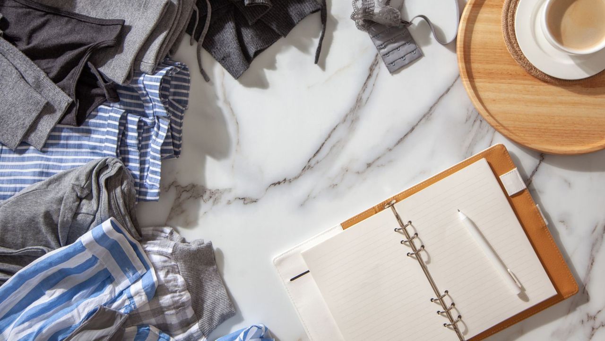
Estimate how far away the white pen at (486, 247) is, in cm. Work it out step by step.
Edges: (459, 210), (520, 294)
Real span across the line of sight ≈ 18.8 cm
Span in the image = √((520 - 459)² + (294 - 210)²) = 104 px
Focal length ≈ 410 px
Depth = focal length × real span / span in the image = 410 × 18.8 / 104 = 74.1 cm
